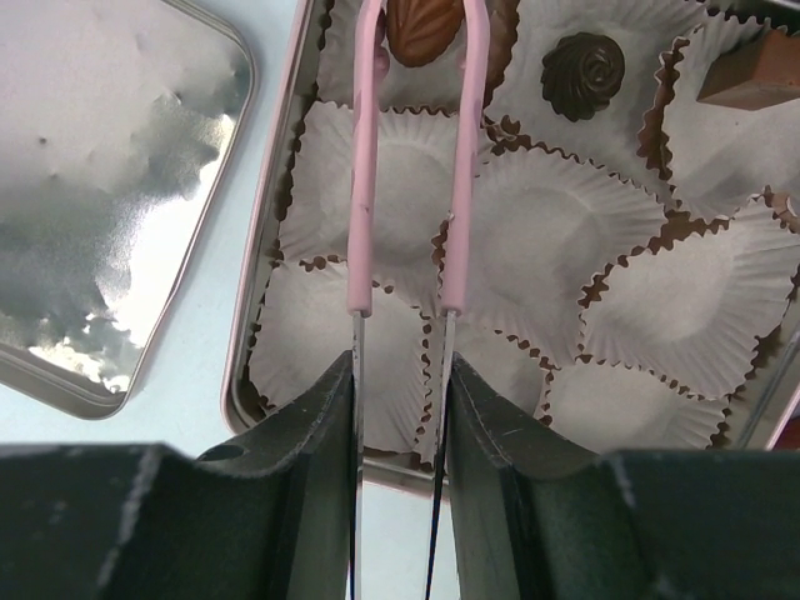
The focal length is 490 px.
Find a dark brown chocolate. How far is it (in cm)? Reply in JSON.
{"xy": [584, 68], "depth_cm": 16.5}
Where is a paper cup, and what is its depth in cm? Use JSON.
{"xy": [681, 315], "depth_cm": 19.5}
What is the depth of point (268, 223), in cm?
16.6
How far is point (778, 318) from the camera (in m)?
0.167
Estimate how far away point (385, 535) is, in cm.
24.1
